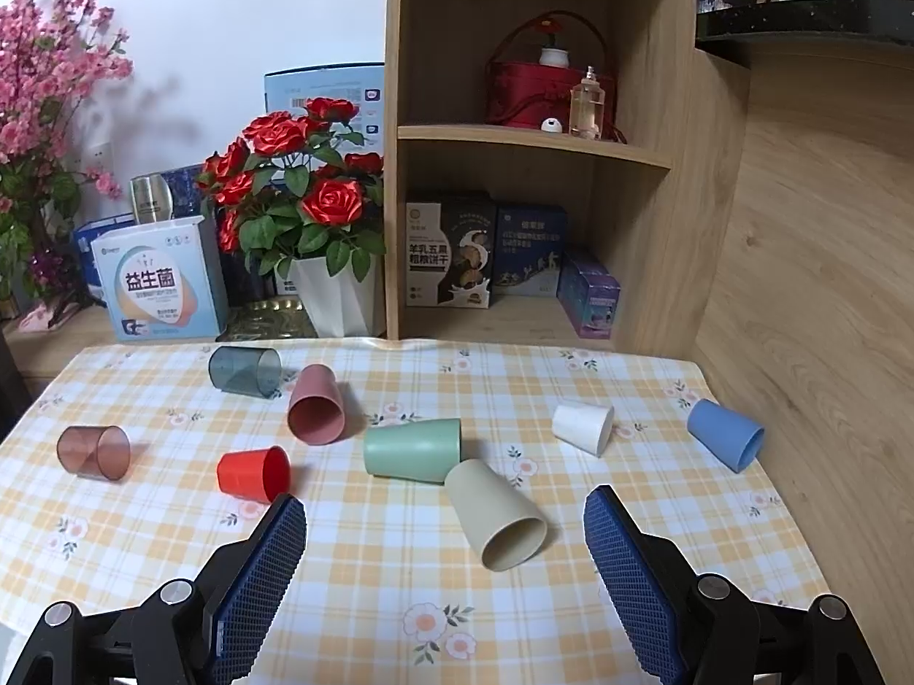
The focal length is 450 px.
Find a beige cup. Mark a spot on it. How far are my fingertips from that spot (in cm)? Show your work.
Where the fingertips would meet: at (444, 511), depth ≈ 12.9 cm
Beige cup: at (503, 526), depth ≈ 37.8 cm
Forward = object depth - fingertip depth = 37.8 - 12.9 = 24.9 cm
Right of the fingertips ≈ 5.3 cm
Down from the fingertips ≈ 8.5 cm
Straight-line distance = √(forward² + right² + down²) = √(24.9² + 5.3² + 8.5²) = 26.8 cm
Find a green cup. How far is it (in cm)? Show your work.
Pixel: (421, 450)
Edge pixels: (363, 451), (460, 451)
Size in the image = 460 - 363 = 97 px
Real size ≈ 10.5 cm
Distance = focal length × real size / size in the image = 450 × 10.5 / 97 = 48.7 cm
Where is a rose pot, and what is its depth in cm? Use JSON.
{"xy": [340, 305], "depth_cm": 71.0}
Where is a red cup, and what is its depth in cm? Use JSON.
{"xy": [259, 476], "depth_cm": 42.8}
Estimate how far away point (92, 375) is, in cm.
65.3
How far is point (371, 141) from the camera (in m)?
0.810
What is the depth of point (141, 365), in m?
0.685
